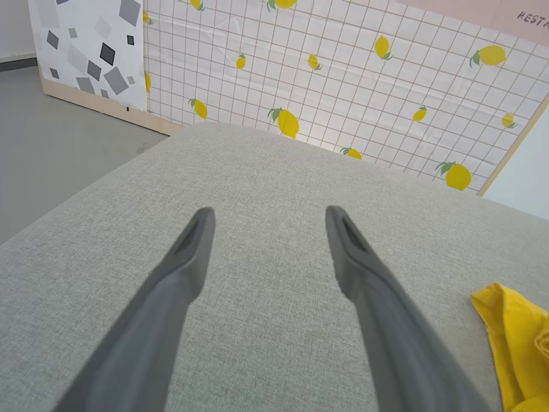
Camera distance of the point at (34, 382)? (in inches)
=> Approximately 5.9 inches
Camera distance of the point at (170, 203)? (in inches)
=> Approximately 11.1 inches
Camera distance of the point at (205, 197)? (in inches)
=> Approximately 11.6 inches
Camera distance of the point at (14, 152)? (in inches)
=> Approximately 33.3 inches
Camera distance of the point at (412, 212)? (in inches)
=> Approximately 13.8 inches
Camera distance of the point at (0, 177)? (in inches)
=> Approximately 29.6 inches
